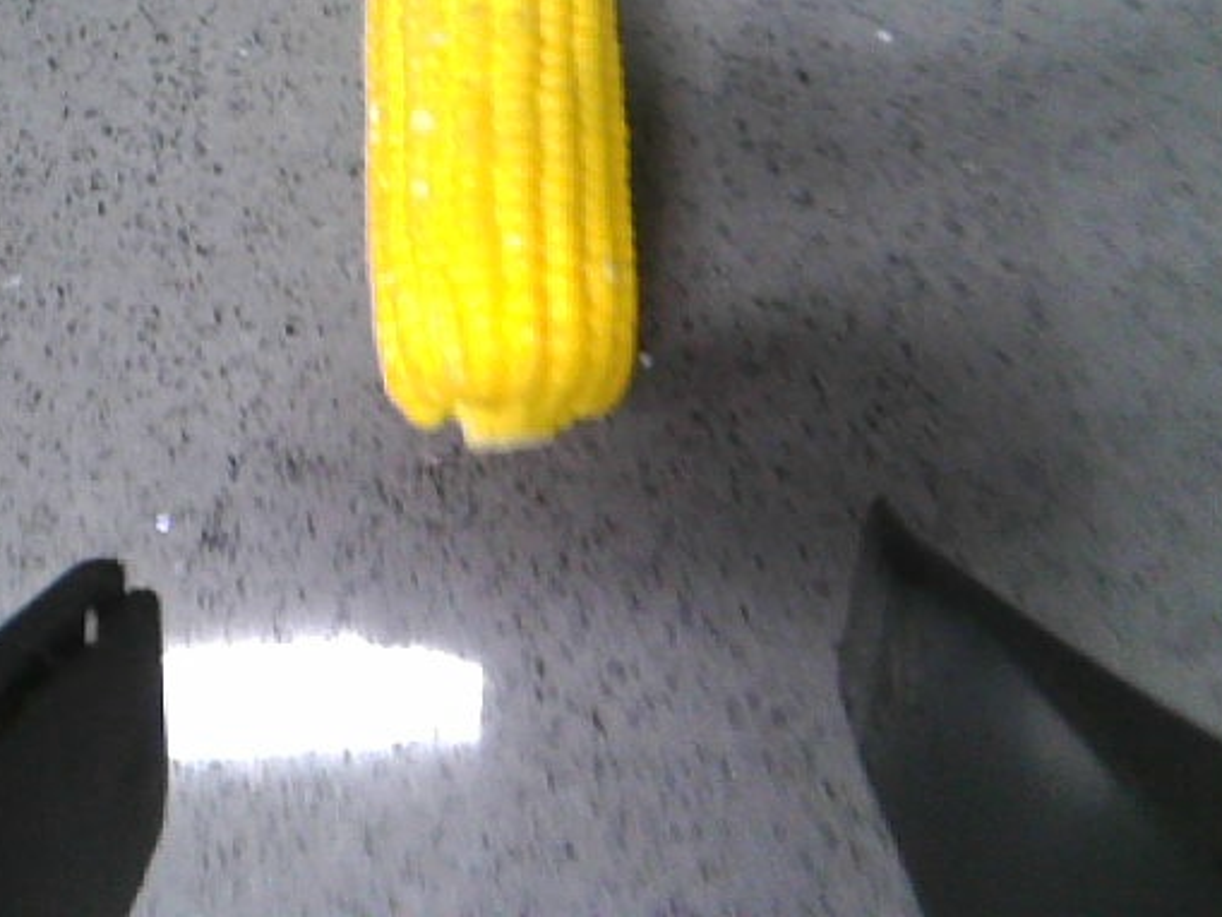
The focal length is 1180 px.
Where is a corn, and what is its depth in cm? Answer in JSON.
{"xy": [495, 114], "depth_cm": 21.2}
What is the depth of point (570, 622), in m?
0.244
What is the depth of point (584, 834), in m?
0.239
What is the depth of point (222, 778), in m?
0.243
